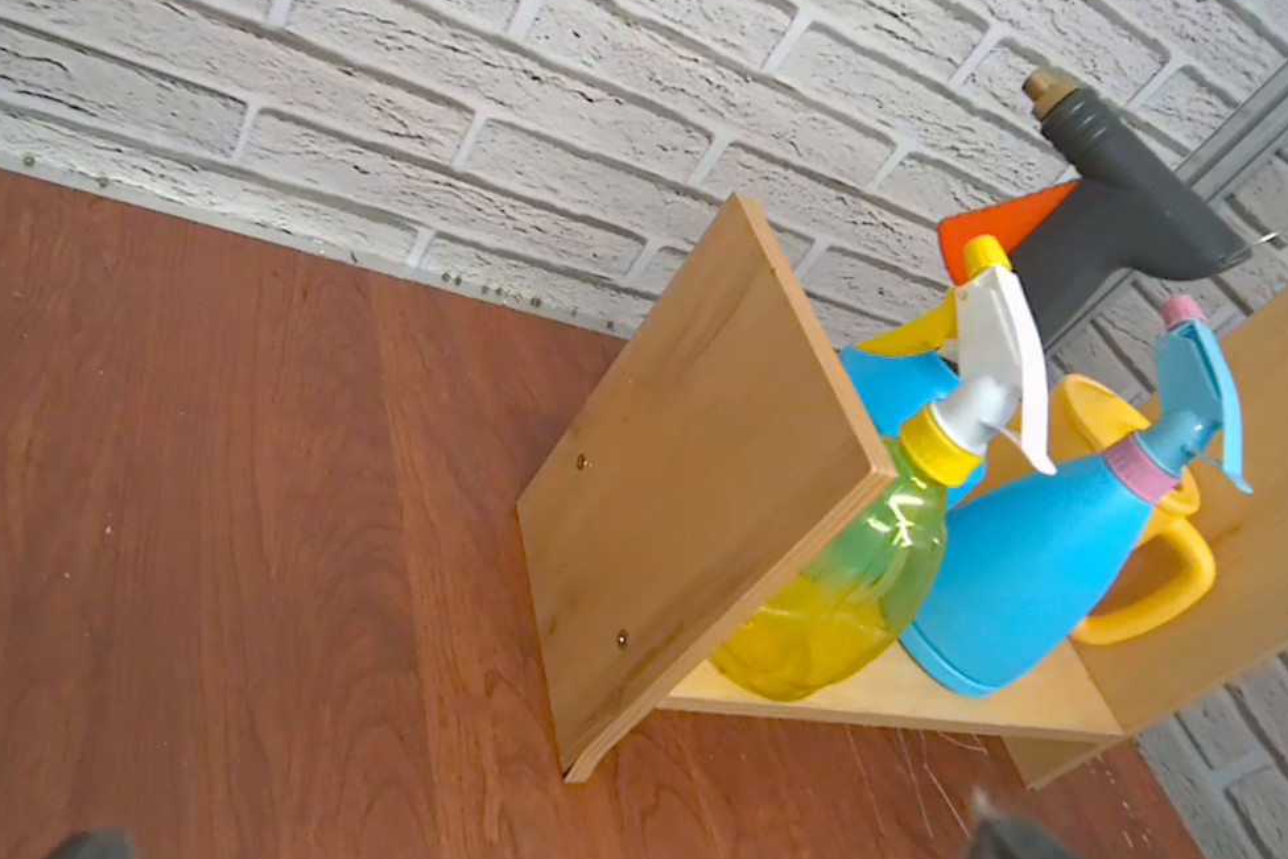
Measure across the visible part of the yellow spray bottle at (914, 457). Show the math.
Physical size ≈ 18.7 cm
Opposite edges: (719, 669), (1034, 328)
Size in the image = √((1034 - 719)² + (669 - 328)²) = 464 px
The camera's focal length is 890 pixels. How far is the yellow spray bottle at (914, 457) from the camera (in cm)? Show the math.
Depth = focal length · physical size / size in the image = 890 · 18.7 / 464 = 35.9 cm
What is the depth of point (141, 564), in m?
0.388
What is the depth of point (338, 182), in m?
0.589
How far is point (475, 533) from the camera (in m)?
0.491
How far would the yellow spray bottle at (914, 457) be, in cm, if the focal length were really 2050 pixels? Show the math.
Depth = focal length · physical size / size in the image = 2050 · 18.7 / 464 = 82.6 cm
